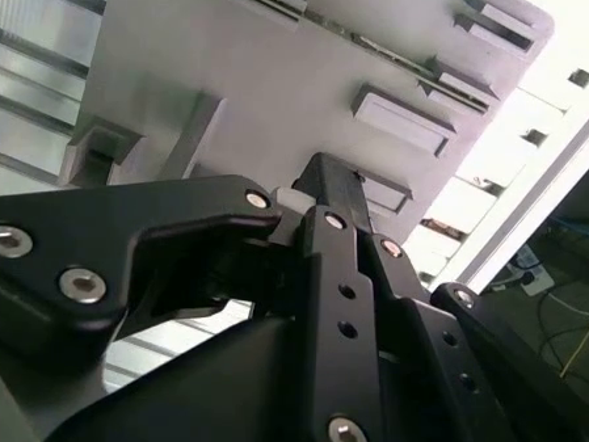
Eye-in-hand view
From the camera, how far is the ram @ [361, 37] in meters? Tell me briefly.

Roughly 0.270 m.

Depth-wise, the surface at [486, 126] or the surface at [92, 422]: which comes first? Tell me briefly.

The surface at [92, 422] is nearer the lens.

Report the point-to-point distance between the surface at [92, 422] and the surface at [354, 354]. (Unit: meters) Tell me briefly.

0.039 m or so.

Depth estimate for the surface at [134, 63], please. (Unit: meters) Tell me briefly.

0.286 m.

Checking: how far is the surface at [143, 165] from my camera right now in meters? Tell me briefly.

Its depth is about 0.319 m.

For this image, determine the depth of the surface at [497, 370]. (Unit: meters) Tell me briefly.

Close to 0.108 m.

